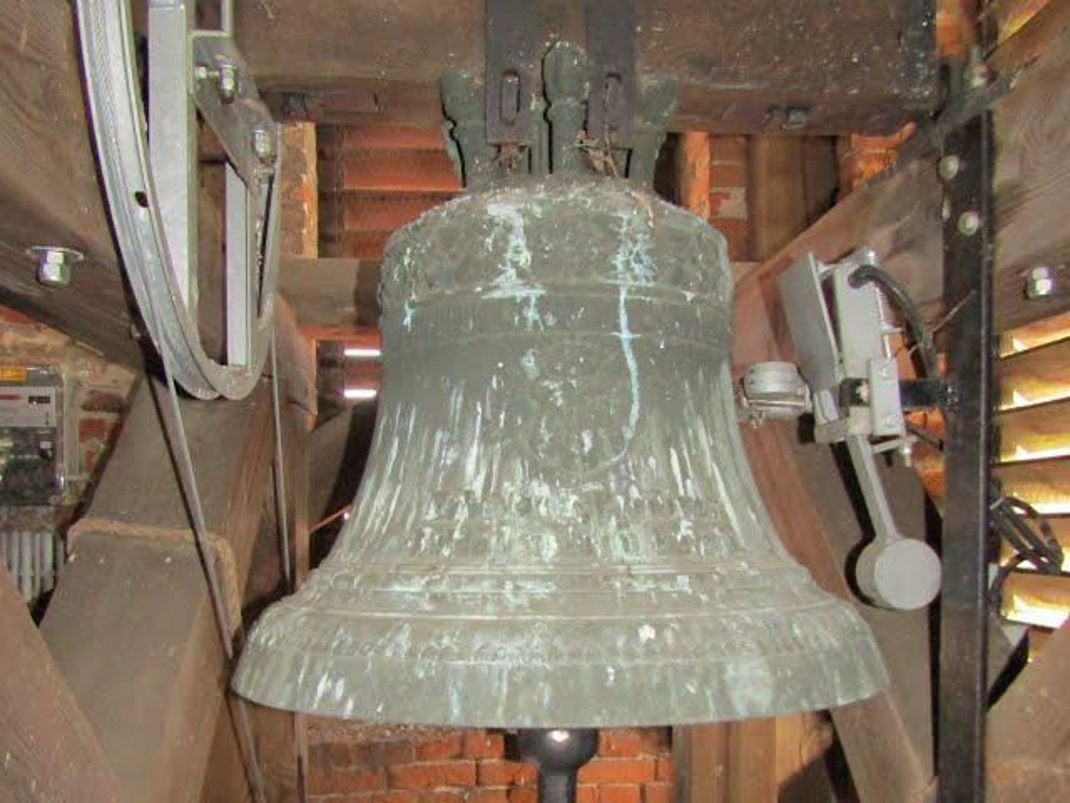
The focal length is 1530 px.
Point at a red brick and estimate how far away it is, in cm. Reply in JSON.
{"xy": [432, 775], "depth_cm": 456.1}
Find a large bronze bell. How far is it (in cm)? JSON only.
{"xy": [555, 491], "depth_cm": 204.5}
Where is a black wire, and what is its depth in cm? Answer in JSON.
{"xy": [903, 308], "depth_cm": 254.3}
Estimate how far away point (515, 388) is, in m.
2.102
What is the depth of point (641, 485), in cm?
207.5
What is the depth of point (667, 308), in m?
2.161
